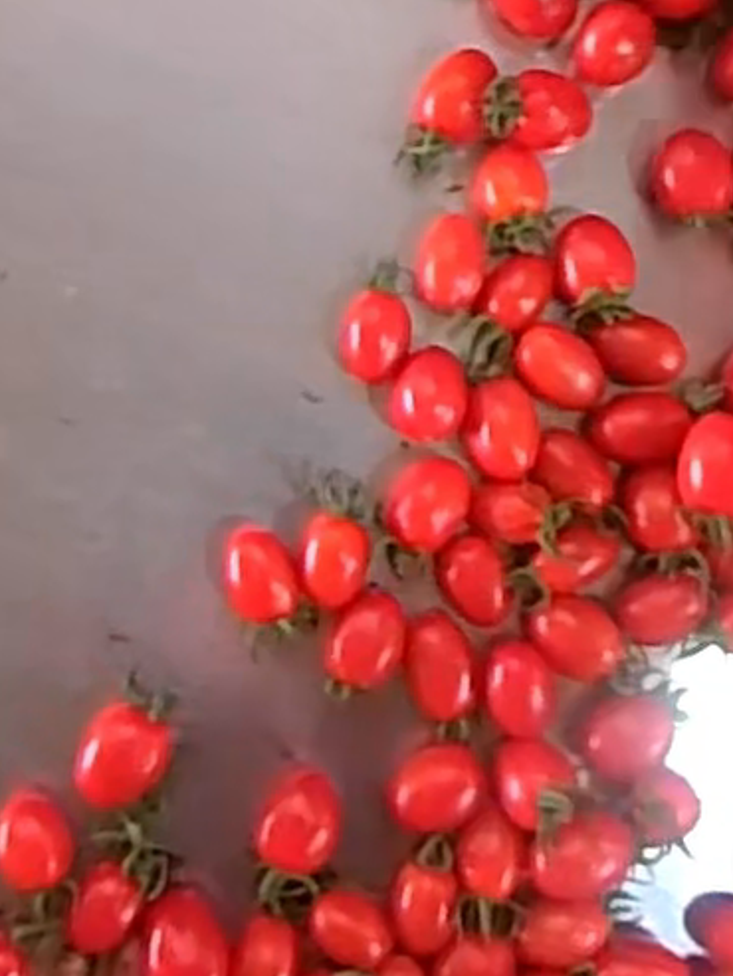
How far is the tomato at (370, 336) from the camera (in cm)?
50.2
